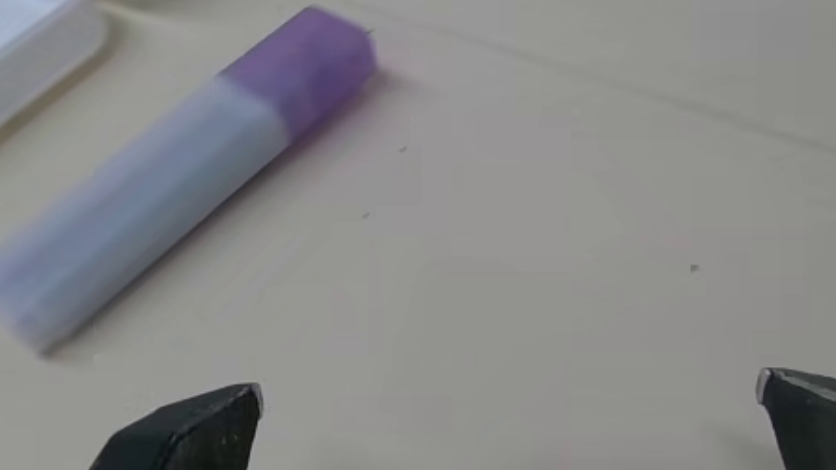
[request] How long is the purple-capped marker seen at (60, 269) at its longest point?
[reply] I'd say 11.6 cm.
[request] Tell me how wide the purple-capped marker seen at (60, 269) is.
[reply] Somewhere near 2.4 cm.
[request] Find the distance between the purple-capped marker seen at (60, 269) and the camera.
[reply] I'd say 15.8 cm.
